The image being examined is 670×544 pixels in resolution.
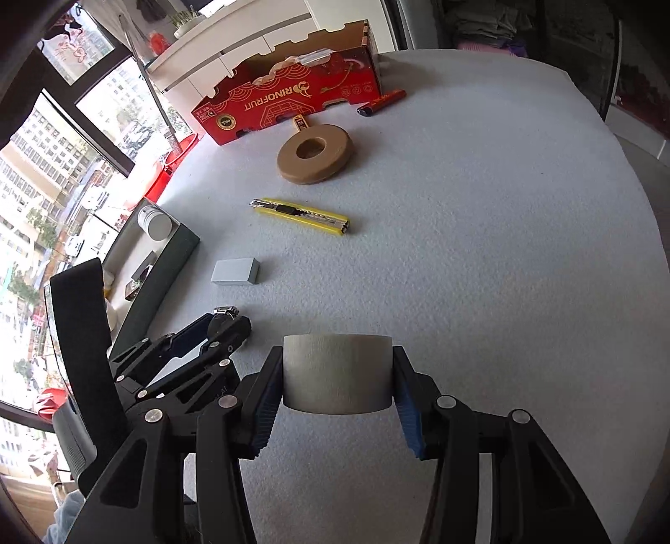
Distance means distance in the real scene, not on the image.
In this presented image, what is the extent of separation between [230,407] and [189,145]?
5.427 feet

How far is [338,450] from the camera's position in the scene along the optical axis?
0.488ft

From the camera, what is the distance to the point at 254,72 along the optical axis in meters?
0.405

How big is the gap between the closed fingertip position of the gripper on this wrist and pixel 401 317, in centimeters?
6.2

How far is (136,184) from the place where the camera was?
3.132ft

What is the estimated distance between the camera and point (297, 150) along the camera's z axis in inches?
9.95

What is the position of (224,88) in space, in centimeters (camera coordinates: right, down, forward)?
(-21.6, -37.6, 34.9)

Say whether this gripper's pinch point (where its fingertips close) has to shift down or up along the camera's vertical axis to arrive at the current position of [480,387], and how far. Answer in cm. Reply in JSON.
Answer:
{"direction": "down", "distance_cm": 2.8}

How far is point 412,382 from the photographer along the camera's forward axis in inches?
3.39

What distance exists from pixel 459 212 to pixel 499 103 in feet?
0.696

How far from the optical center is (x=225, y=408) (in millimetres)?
69

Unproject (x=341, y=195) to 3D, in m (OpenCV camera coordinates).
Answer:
(0.003, -0.085, 0.231)

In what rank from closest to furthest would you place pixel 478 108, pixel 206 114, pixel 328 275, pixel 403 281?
pixel 403 281
pixel 328 275
pixel 478 108
pixel 206 114

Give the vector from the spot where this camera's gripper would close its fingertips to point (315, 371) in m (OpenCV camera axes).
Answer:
(-0.009, -0.005, -0.039)

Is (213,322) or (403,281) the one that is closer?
(403,281)

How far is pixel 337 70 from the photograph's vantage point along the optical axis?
0.245 metres

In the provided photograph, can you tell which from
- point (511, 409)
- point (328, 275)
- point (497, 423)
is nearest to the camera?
point (497, 423)

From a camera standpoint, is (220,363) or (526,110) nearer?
(220,363)

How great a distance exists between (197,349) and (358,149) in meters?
0.261

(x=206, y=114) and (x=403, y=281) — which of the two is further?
(x=206, y=114)

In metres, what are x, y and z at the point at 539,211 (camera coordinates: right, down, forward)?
(0.172, -0.063, 0.163)

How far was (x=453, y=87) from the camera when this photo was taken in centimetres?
25.6

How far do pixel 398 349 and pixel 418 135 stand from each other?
234 millimetres

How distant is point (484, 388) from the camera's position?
0.136m

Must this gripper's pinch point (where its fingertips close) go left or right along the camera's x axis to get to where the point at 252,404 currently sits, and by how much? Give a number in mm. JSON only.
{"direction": "left", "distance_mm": 29}

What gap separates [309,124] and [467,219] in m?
0.253

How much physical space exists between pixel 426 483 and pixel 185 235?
32.5 cm
